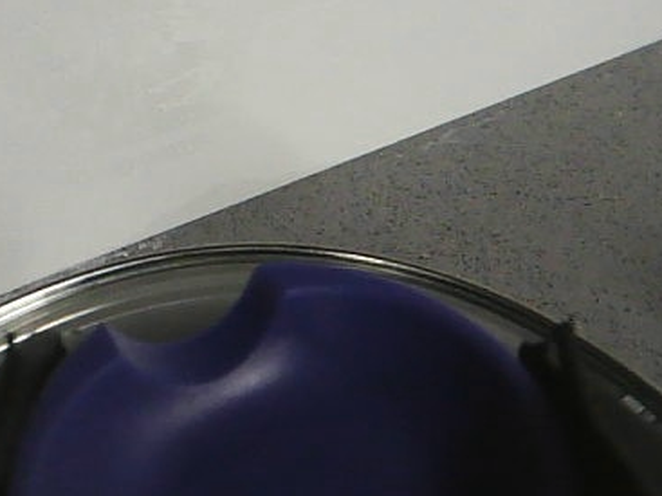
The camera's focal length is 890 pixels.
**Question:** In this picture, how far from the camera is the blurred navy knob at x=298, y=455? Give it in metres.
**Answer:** about 0.109 m

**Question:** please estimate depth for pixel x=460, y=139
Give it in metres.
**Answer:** about 0.510 m

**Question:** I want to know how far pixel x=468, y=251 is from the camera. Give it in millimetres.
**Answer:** about 439 mm

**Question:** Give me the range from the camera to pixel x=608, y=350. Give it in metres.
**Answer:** about 0.396 m

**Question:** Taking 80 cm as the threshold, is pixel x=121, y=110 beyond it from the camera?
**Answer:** nope

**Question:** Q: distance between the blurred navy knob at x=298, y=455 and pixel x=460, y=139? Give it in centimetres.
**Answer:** about 41.7 cm

